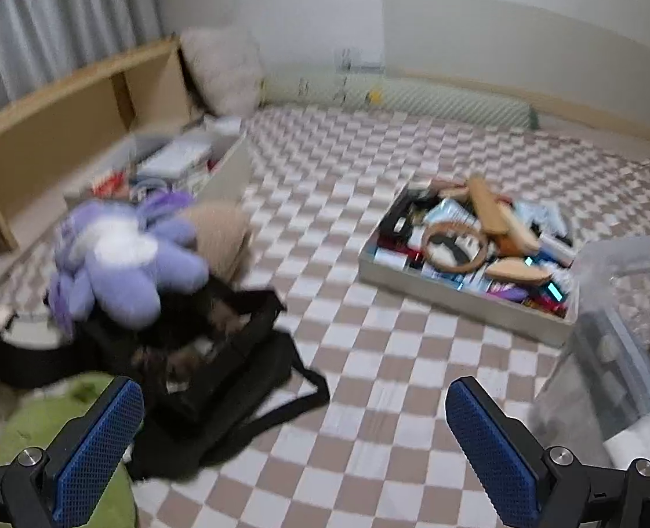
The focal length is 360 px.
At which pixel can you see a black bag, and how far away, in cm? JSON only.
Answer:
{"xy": [223, 370], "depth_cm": 34.4}

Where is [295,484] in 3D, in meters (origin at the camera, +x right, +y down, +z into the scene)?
(-0.025, 0.209, 0.293)

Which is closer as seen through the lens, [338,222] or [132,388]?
[132,388]

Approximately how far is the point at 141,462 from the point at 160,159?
0.578m

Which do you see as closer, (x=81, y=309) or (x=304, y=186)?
(x=81, y=309)

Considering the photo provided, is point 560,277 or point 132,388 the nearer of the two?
point 132,388

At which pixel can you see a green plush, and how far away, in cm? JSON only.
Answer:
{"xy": [38, 425], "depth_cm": 22.5}

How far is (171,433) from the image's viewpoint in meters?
0.318

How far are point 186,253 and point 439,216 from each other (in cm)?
36.7

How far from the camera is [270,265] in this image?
553 mm

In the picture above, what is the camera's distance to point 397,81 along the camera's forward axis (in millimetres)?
1016

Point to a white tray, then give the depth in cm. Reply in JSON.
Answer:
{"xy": [467, 300], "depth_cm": 42.8}

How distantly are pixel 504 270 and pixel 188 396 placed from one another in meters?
0.407

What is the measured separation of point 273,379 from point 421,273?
0.799 feet

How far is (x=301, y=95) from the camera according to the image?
1076 millimetres

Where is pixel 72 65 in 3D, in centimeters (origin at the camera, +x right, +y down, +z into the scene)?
(-78.9, -65.5, 80.3)

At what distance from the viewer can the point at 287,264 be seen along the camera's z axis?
1.804ft

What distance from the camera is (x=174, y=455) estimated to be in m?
0.299

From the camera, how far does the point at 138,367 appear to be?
0.323 m

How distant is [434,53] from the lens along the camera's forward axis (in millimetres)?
981
